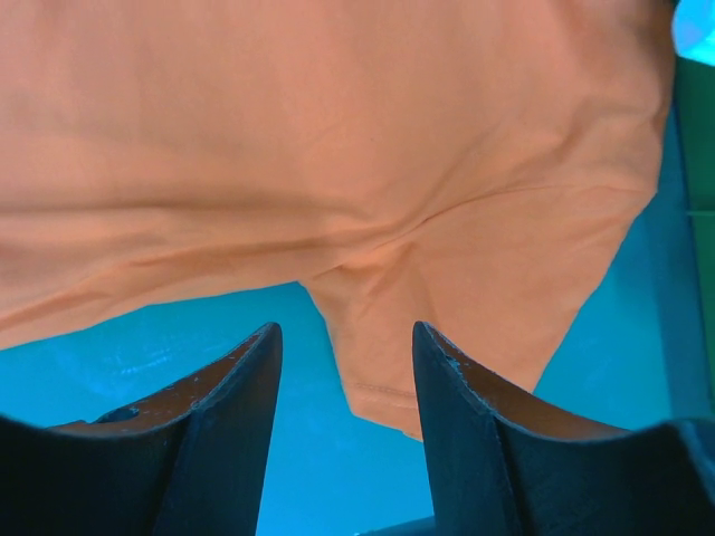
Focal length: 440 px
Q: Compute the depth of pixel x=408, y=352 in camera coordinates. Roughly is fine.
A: 9 in
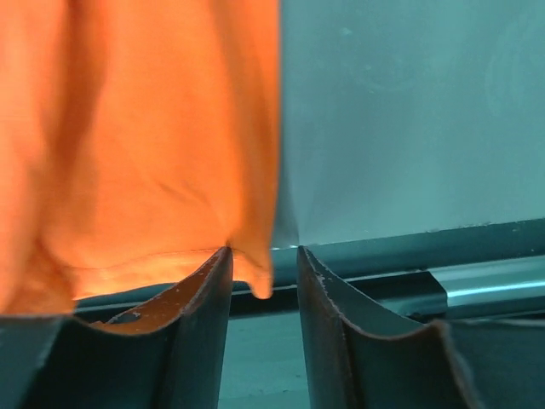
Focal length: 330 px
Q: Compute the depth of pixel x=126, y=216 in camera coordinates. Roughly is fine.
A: 5 in
